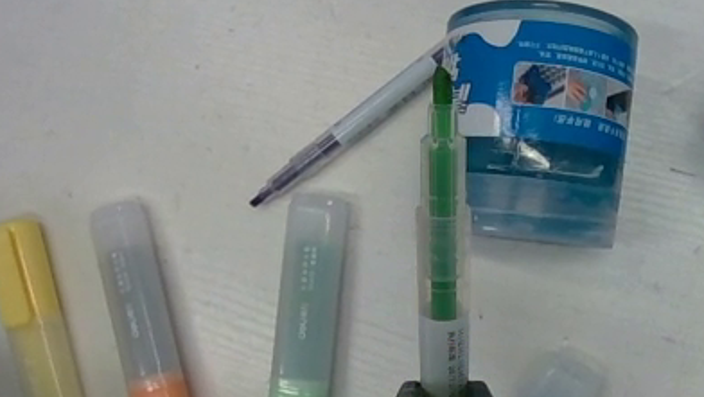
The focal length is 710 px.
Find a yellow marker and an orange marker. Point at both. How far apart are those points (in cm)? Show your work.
Yellow marker: at (15, 252), depth ≈ 29.1 cm
Orange marker: at (158, 396), depth ≈ 28.4 cm
Difference in the image plane ≈ 8.6 cm
Depth difference = 29.1 - 28.4 = 0.7 cm
Total distance = sqrt(difference in the image plane^2 + depth difference^2) = sqrt(8.6^2 + 0.7^2) = 8.6 cm
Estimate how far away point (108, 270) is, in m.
0.288
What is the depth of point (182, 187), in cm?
29.4
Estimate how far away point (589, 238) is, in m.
0.223
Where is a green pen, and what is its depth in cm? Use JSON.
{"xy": [442, 216], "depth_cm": 12.4}
